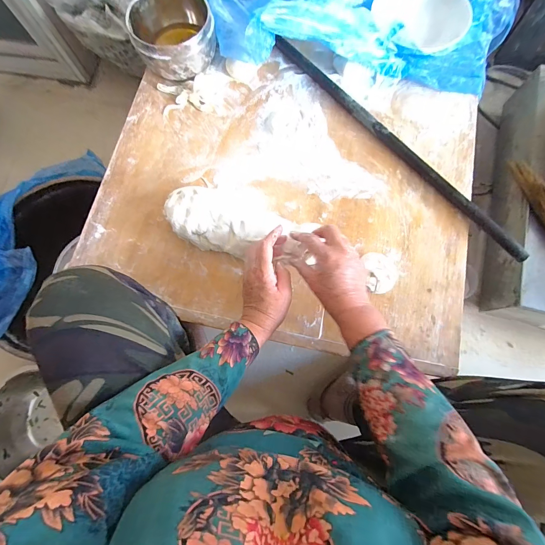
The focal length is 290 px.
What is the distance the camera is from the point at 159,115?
1.982ft

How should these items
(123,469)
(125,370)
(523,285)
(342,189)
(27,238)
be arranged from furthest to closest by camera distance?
(27,238)
(523,285)
(342,189)
(125,370)
(123,469)

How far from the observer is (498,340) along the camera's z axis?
761mm

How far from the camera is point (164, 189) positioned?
22.20 inches

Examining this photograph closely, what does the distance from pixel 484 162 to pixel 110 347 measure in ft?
3.618

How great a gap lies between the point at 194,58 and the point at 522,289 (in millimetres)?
822

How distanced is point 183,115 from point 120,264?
0.329m

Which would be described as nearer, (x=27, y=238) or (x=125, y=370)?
(x=125, y=370)

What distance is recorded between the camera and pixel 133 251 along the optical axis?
0.533 m

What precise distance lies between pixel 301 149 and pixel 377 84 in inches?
8.93

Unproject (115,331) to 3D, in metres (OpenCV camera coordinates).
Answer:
(-0.176, 0.066, 0.330)

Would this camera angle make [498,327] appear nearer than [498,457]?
No

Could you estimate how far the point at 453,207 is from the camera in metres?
0.526

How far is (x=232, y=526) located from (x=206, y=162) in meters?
0.538

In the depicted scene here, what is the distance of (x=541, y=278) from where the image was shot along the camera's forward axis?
625 mm

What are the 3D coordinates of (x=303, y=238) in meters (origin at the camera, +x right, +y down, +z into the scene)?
(0.045, -0.050, 0.429)

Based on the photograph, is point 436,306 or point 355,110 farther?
point 355,110

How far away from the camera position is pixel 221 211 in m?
0.493

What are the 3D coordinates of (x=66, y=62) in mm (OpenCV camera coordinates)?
(-640, -654, 915)

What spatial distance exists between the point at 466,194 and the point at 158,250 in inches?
22.36

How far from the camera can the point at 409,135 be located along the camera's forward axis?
57.8cm

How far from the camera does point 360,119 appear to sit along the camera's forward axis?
22.35 inches

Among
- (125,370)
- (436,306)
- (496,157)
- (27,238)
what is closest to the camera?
(125,370)
